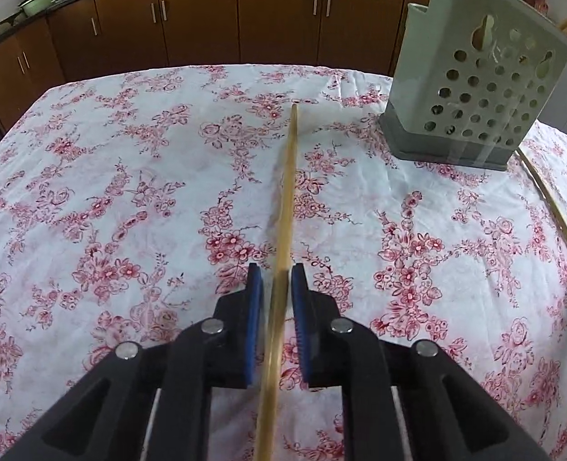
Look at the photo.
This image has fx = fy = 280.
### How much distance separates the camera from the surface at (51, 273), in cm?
11.6 centimeters

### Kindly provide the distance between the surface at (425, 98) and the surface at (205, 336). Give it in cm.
17.1 centimeters

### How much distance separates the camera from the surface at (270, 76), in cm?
24.0 centimeters

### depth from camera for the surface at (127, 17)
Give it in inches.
33.8 inches

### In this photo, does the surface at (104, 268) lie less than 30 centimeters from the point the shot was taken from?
Yes

